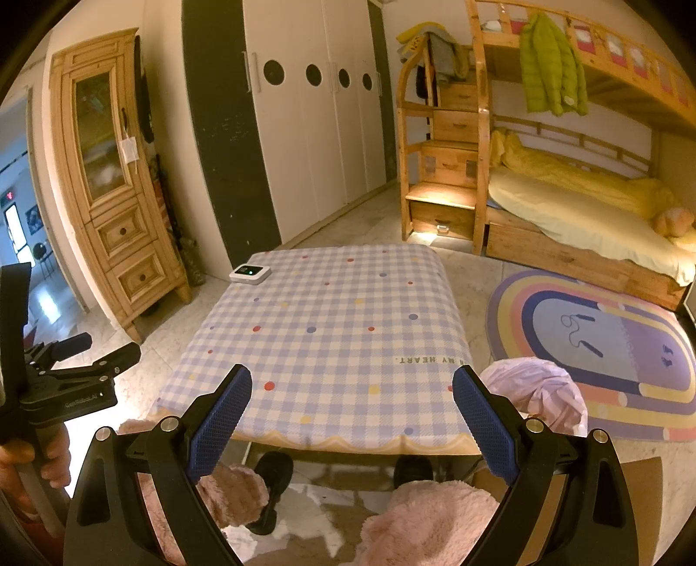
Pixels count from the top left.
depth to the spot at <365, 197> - 89.1in
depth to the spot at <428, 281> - 19.4in
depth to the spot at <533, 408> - 18.9in
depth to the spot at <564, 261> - 42.0in
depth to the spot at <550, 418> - 16.6in
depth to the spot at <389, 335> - 15.4in
